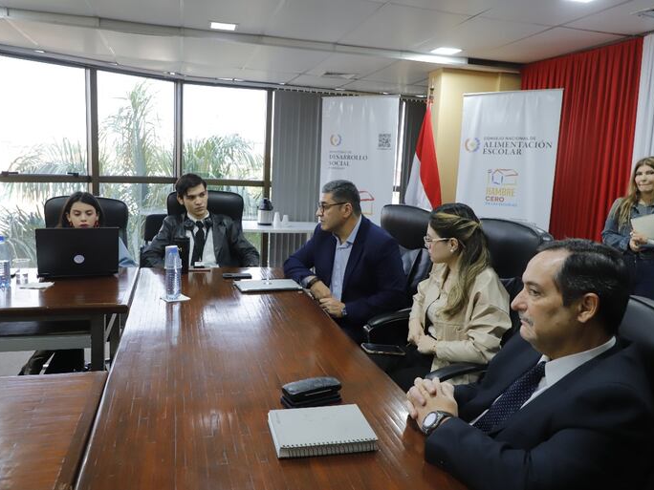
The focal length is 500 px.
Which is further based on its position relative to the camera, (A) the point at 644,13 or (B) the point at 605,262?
(A) the point at 644,13

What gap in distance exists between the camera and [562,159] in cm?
479

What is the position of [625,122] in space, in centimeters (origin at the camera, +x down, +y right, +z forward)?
(-99, 243, 414)

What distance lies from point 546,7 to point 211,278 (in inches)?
107

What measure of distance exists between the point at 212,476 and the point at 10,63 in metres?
5.00

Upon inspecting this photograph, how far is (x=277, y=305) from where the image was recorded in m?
2.24

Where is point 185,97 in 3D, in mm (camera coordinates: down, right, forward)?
(-1755, -1694, 5947)

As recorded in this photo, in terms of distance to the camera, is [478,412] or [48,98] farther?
[48,98]

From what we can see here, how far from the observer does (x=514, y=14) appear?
3.44 meters

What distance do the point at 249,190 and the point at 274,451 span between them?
222 inches

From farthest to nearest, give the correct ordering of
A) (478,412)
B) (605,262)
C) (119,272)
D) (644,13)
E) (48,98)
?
1. (48,98)
2. (644,13)
3. (119,272)
4. (478,412)
5. (605,262)

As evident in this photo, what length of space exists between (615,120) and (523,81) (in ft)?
3.67

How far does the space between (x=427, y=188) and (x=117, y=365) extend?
425 cm

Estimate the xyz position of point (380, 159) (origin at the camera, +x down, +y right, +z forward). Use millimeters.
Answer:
(-953, 585, 5574)

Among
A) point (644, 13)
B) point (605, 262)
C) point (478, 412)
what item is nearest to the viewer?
point (605, 262)

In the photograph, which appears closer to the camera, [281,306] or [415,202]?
[281,306]

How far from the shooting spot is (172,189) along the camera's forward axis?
587 centimetres

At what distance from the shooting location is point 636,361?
1021 millimetres

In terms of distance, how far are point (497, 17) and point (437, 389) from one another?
3.09 m

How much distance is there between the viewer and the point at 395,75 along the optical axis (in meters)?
5.35

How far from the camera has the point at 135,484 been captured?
0.93 m

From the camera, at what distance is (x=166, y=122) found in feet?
19.1

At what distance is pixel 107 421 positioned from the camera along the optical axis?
115cm
